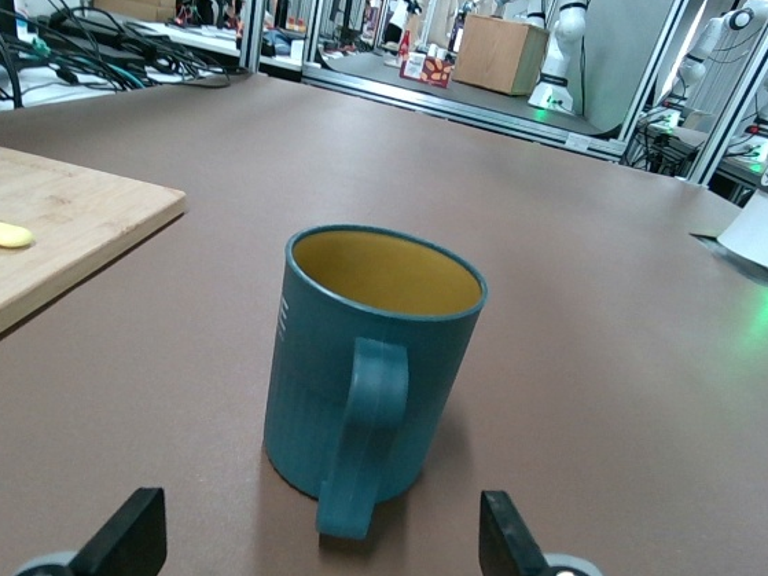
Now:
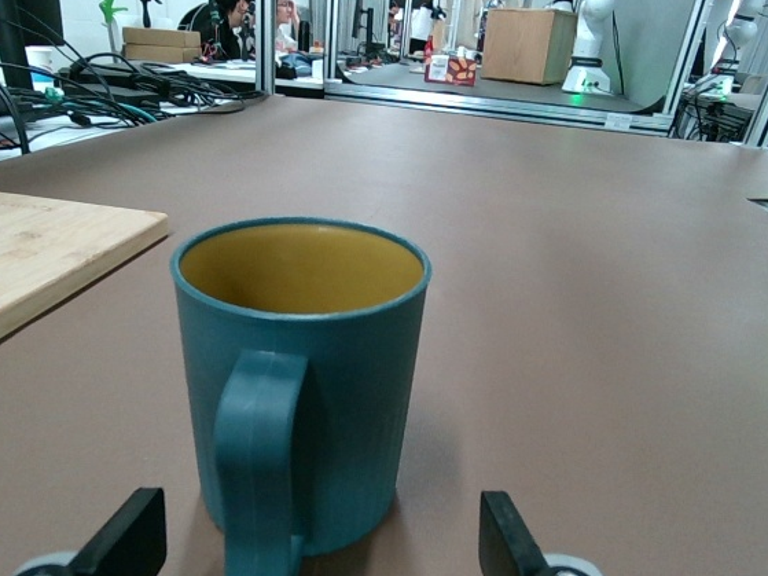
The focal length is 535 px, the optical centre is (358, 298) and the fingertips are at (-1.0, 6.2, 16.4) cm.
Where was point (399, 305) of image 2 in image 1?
[472, 314]
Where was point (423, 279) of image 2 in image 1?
[483, 296]
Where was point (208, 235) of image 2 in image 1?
[307, 234]
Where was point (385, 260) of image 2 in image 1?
[441, 272]
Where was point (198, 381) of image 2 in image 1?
[301, 359]
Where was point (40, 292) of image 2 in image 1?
[85, 258]
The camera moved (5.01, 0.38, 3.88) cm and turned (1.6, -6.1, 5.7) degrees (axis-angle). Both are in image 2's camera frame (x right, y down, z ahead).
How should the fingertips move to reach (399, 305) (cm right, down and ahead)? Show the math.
Same point in image 1: (472, 314)
Lens distortion: small
Without the rotation = (472, 314) rotated by (-1.6, 6.1, -5.7) degrees = (535, 315)
Shift in x = 535 − 399 = 136 px
Pixels from centre = 535 − 358 = 177 px
Depth = (focal length × move right − pixels from centre × move ahead) / shift = (535 × 5.01 − 177 × 3.88) / 136 = (2680.35 − 686.76) / 136 = 1993.59 / 136 = 14.7 cm
Right of the camera = (x − centre x) × depth / focal length = (399 − 358) × 14.7 / 535 = 1.1 cm
Down from the camera = (y − centre y) × depth / focal length = (305 − 298) × 14.7 / 535 = 0.2 cm
Offset = (right, down, depth) − fingertips = (1.1, 0.2, 14.7) − (-1.0, 6.2, 16.4) = (2.1, -6.0, -1.7) cm
Between the fingers? no
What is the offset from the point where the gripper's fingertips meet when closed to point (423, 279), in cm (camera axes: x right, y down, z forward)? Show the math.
Same point in image 1: (483, 296)
Lens distortion: small
Without the rotation = (483, 296) rotated by (-1.6, 6.1, -5.7) degrees = (545, 295)
Shift in x = 545 − 423 = 122 px
Pixels from centre = 545 − 358 = 187 px
Depth = (focal length × move right − pixels from centre × move ahead) / shift = (535 × 5.01 − 187 × 3.88) / 122 = (2680.35 − 725.56) / 122 = 1954.79 / 122 = 16.0 cm
Right of the camera = (x − centre x) × depth / focal length = (423 − 358) × 16.0 / 535 = 1.9 cm
Down from the camera = (y − centre y) × depth / focal length = (279 − 298) × 16.0 / 535 = -0.6 cm
Offset = (right, down, depth) − fingertips = (1.9, -0.6, 16.0) − (-1.0, 6.2, 16.4) = (2.9, -6.8, -0.4) cm
Between the fingers? no
